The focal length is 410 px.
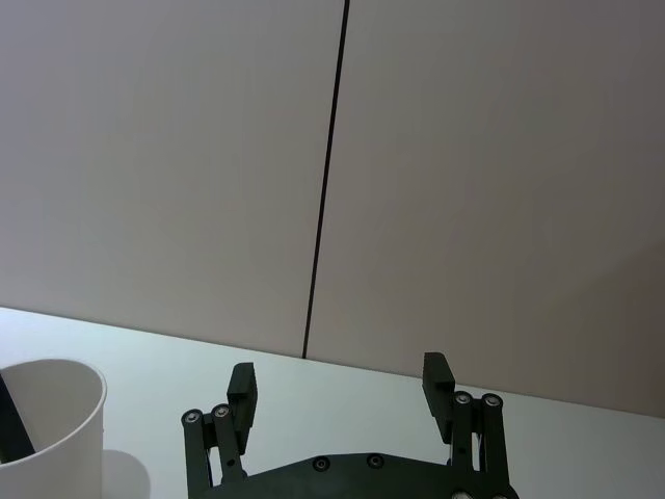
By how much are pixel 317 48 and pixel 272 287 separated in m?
0.281

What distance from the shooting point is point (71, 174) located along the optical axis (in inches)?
18.61

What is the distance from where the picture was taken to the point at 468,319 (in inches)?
20.58

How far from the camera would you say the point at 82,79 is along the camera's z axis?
431 mm

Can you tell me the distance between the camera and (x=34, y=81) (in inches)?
17.09

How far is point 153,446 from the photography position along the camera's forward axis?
0.413 metres

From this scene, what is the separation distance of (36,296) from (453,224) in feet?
1.802

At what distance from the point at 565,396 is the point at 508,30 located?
0.476 meters

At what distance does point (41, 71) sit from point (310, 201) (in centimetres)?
31.7

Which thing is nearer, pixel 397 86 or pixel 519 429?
pixel 397 86

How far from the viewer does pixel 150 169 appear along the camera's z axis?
46.7 centimetres

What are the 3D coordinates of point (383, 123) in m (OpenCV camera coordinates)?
(0.053, -0.134, 0.434)

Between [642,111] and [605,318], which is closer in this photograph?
[642,111]

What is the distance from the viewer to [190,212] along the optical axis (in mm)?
485

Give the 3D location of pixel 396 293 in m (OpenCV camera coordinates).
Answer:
(0.078, 0.055, 0.513)

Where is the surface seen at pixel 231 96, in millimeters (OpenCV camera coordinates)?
(-110, -163, 431)

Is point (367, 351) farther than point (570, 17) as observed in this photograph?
Yes

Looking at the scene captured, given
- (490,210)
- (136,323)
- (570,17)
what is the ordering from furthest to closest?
1. (136,323)
2. (490,210)
3. (570,17)

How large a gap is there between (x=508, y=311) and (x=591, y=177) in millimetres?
184

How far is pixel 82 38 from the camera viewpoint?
1.363ft

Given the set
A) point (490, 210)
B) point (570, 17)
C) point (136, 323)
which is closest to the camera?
point (570, 17)

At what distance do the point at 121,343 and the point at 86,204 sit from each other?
181 mm

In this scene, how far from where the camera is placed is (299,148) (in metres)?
0.449
